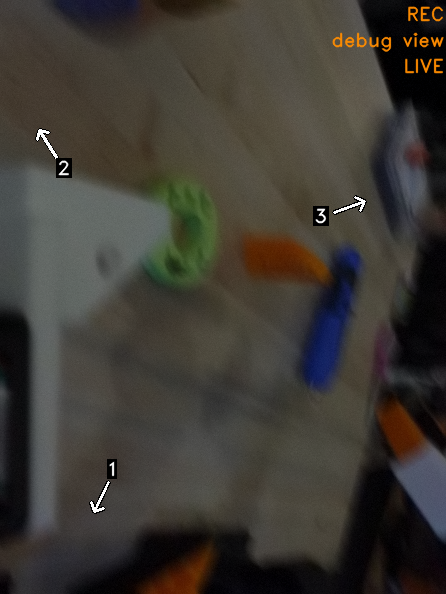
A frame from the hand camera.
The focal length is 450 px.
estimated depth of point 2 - 292 mm
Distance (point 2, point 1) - 289 mm
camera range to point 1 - 358 mm
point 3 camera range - 732 mm
